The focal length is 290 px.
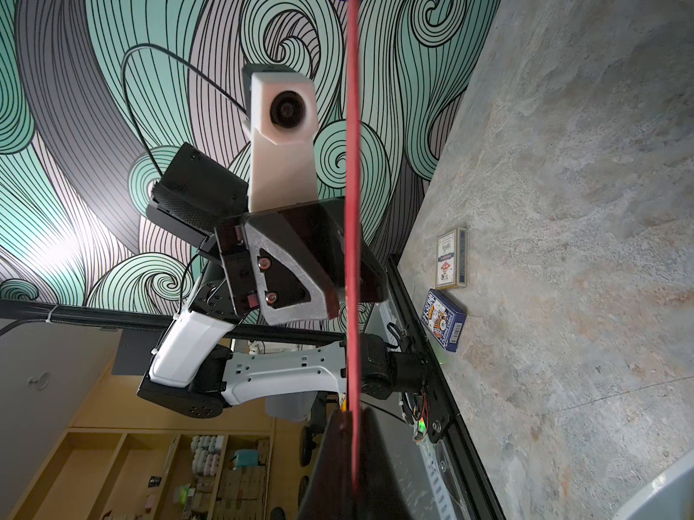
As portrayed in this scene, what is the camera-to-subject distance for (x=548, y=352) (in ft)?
1.00

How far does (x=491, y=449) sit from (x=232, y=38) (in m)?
0.70

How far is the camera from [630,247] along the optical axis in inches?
9.63

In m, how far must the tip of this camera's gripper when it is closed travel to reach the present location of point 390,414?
0.58

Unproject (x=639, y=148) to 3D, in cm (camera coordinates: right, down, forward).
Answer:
(25.0, -8.9, 24.8)

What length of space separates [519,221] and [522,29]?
0.26 meters

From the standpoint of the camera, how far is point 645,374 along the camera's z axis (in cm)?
22.2

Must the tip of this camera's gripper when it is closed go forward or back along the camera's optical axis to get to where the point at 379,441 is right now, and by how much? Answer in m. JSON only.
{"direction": "back", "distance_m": 0.017}

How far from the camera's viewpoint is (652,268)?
0.745 ft

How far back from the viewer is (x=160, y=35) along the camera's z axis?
19.31 inches

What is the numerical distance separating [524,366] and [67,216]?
2.887ft

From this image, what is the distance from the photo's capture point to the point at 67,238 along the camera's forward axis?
2.153ft

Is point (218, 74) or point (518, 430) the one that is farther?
point (218, 74)

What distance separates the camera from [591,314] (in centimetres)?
26.5

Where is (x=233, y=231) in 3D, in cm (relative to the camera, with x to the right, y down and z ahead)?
(-7.4, -1.8, 19.1)

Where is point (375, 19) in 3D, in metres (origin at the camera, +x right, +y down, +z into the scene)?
(0.051, -0.396, 0.510)

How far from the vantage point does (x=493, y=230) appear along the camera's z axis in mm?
403

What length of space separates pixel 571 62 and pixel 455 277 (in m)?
0.28

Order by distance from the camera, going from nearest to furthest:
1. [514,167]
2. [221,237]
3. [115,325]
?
[221,237], [514,167], [115,325]

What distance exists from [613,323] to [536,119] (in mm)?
241

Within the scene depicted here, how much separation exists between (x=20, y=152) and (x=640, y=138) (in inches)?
36.91

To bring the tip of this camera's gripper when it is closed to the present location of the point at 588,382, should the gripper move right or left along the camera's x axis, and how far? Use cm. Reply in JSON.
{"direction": "right", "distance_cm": 21.4}

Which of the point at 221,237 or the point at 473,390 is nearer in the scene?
the point at 221,237

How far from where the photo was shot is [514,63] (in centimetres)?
41.2

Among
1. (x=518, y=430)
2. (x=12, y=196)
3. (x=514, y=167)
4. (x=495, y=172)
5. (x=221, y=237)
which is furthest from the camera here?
(x=12, y=196)

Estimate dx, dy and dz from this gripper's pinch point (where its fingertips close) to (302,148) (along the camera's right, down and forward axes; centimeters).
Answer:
(-3.0, -11.8, 9.7)

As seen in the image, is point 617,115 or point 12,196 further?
point 12,196
